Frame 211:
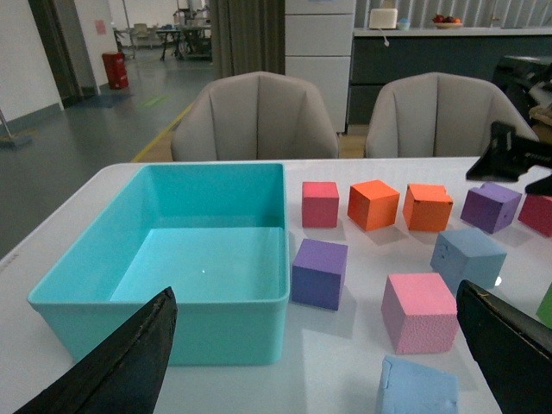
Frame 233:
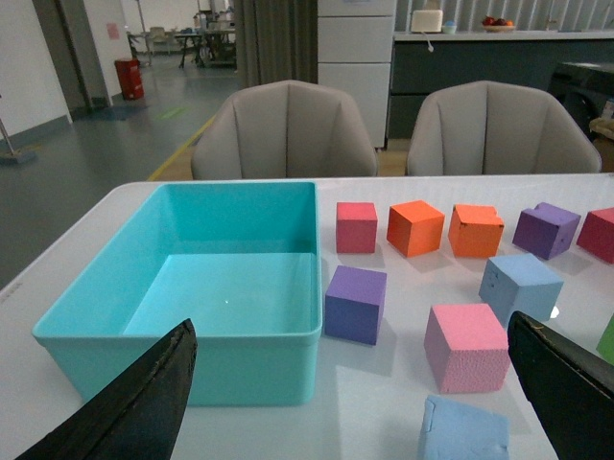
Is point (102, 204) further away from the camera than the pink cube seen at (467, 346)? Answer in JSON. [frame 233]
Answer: {"estimate": true}
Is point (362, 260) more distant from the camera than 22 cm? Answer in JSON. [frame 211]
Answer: {"estimate": true}
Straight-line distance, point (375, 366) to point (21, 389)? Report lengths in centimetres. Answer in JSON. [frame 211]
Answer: {"estimate_cm": 36.1}
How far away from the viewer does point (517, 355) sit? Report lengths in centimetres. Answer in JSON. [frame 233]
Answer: {"estimate_cm": 9.6}
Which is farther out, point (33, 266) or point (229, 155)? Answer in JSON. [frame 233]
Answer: {"estimate": "point (229, 155)"}
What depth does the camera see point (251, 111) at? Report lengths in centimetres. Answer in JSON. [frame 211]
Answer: {"estimate_cm": 105.4}
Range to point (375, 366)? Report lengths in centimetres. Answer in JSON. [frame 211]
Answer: {"estimate_cm": 35.8}
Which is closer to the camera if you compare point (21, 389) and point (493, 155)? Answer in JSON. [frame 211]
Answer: {"estimate": "point (21, 389)"}
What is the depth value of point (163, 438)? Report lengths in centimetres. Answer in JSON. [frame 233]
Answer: {"estimate_cm": 8.2}
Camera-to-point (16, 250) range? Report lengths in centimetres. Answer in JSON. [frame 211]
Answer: {"estimate_cm": 55.2}
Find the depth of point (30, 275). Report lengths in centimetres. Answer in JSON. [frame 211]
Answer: {"estimate_cm": 49.5}
